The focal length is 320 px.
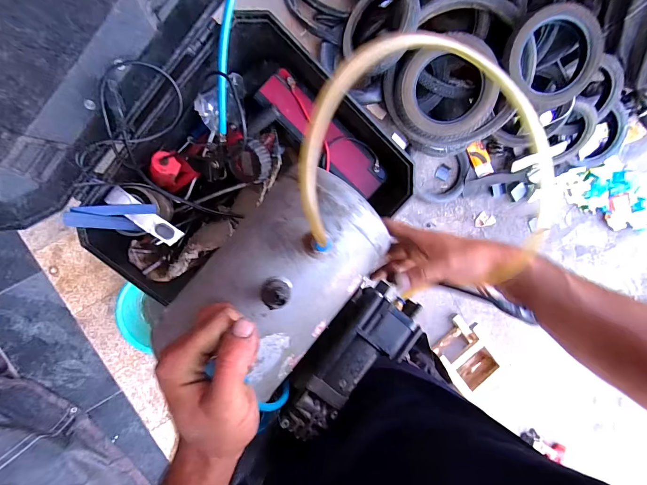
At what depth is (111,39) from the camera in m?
0.43

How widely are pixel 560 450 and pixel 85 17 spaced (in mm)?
2525

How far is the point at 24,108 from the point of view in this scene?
0.42 metres

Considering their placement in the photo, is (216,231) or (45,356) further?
(45,356)

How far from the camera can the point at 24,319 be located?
4.371ft

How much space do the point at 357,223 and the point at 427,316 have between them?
4.608 feet

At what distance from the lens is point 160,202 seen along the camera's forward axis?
56.3 centimetres

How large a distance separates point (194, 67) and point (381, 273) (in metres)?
0.41

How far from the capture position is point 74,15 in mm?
380

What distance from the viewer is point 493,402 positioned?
6.149 ft

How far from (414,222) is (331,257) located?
4.325 ft

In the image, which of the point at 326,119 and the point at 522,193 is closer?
the point at 326,119

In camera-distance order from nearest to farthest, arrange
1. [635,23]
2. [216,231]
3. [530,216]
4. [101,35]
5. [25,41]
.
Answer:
[25,41] → [101,35] → [216,231] → [635,23] → [530,216]

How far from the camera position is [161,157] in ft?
1.72

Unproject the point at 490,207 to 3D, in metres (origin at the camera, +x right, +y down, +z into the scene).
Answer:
(0.835, -0.173, 1.599)

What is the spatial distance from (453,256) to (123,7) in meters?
0.52

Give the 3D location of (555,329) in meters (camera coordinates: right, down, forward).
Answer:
(0.254, 0.095, 0.349)

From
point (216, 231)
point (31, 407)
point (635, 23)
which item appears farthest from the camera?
point (31, 407)

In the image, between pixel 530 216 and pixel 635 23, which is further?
pixel 530 216

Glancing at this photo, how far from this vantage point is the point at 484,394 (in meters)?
1.91

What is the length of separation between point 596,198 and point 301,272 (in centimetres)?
193.9

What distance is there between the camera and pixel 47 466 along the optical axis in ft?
4.11

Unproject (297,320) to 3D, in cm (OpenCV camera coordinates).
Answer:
(-2.7, 8.1, 33.1)
